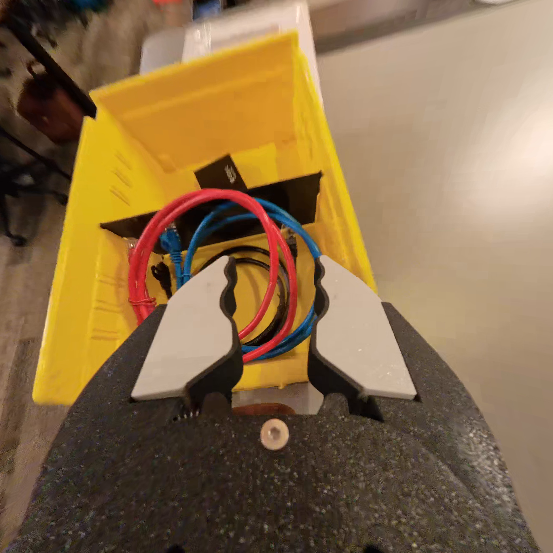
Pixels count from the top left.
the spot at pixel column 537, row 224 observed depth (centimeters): 22.0
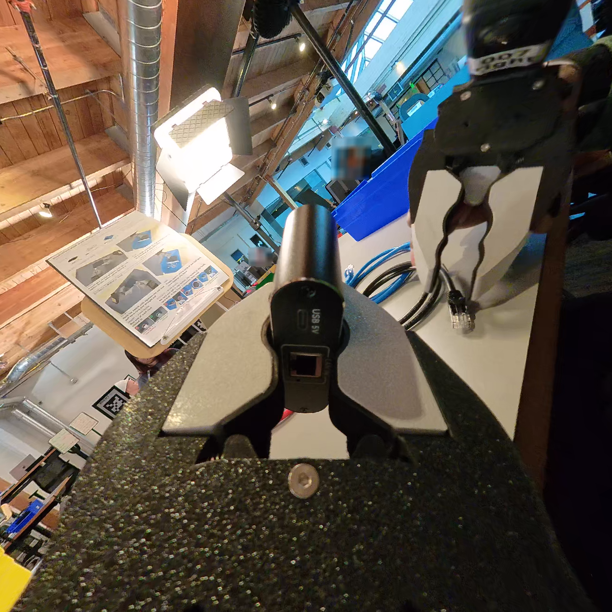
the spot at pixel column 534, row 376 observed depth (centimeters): 13.8
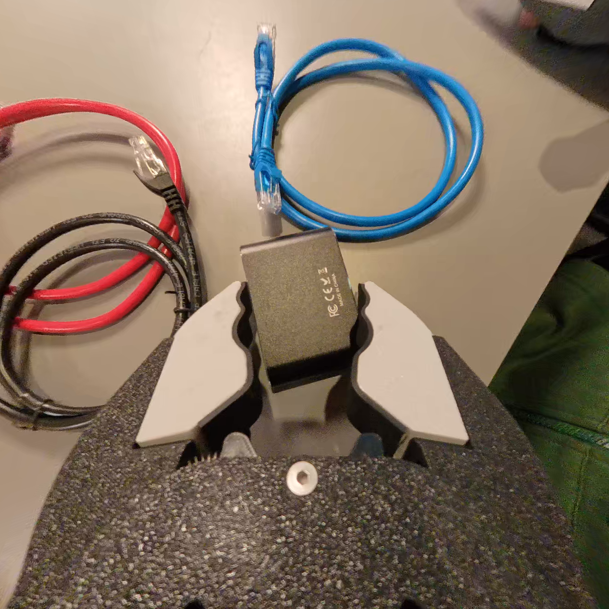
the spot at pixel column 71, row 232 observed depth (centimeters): 15.8
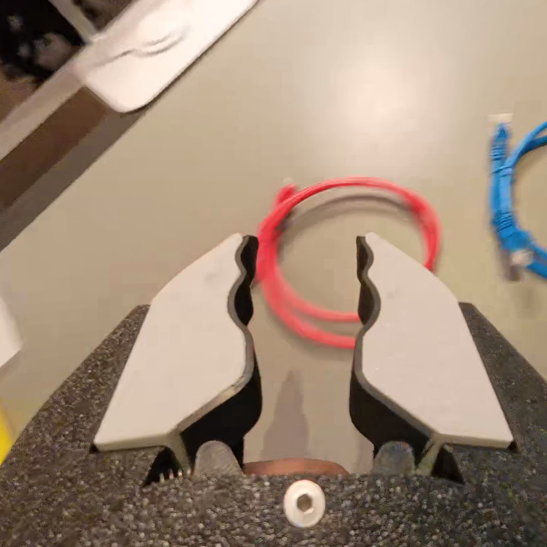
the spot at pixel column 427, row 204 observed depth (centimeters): 27.8
